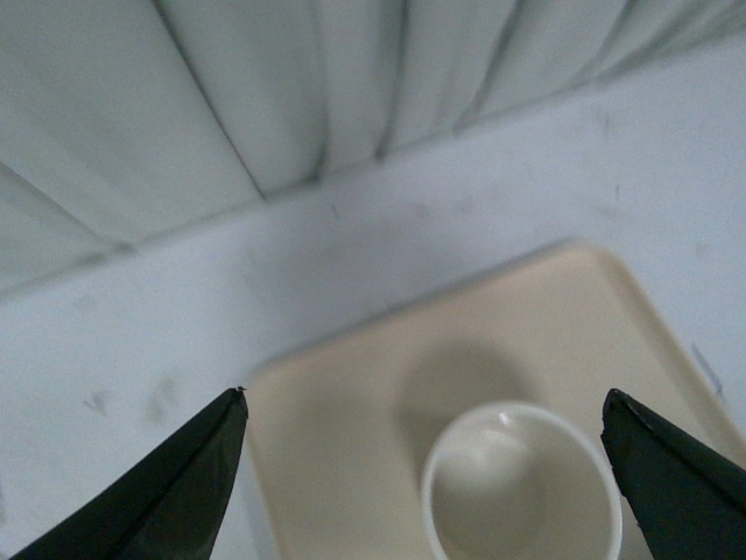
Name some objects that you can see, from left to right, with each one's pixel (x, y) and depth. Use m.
1. white curtain: [129, 121]; 0.230 m
2. beige tray: [340, 432]; 0.305 m

